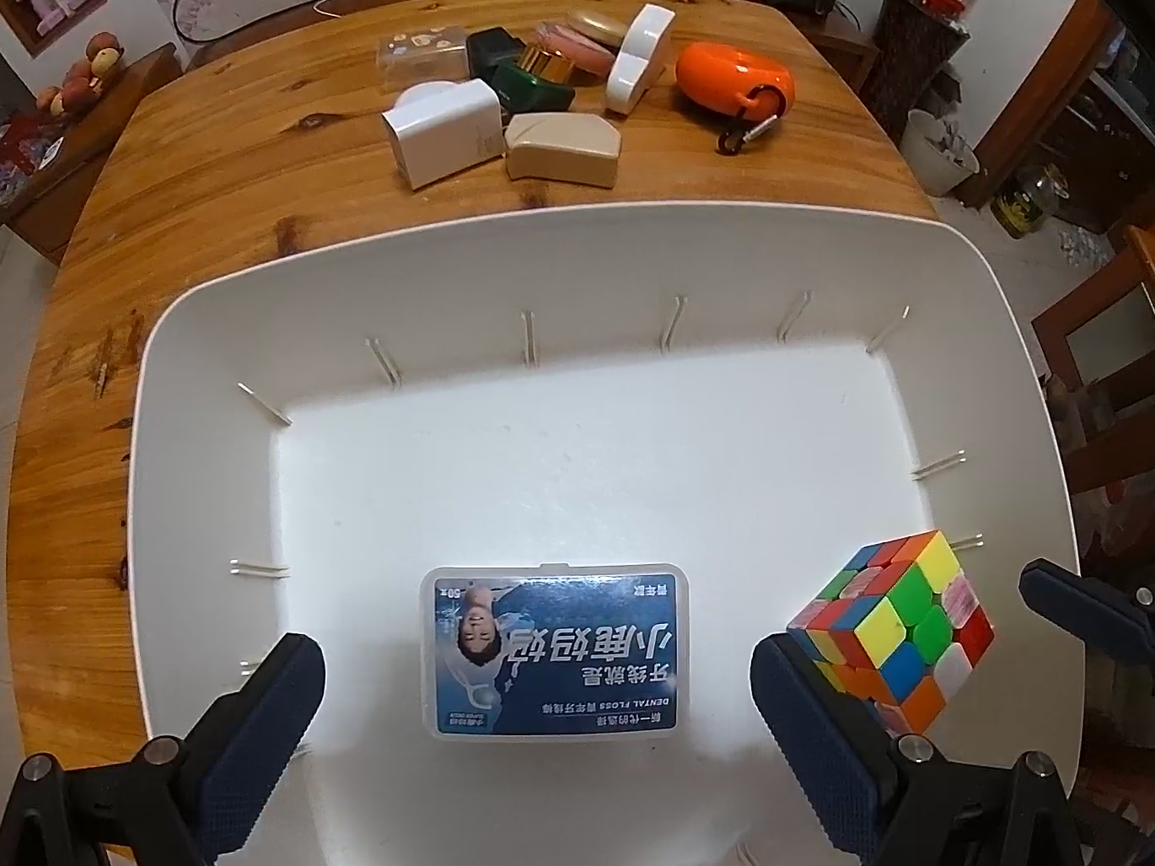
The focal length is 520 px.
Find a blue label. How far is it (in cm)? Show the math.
Pixel: (555, 651)
Edge pixels: (426, 655), (681, 653)
Size in pixels = √((681 - 426)² + (655 - 653)²) = 255 px
True size ≈ 8.2 cm
Distance = focal length · true size / size in pixels = 520 · 8.2 / 255 = 16.7 cm
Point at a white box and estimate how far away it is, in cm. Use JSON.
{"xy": [443, 131], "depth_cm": 20.5}
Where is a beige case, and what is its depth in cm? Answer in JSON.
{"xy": [563, 149], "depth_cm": 21.4}
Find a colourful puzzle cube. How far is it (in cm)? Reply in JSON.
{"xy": [899, 632], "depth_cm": 13.4}
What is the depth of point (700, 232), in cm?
15.1
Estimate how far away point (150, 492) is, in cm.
12.4
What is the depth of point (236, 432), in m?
0.176
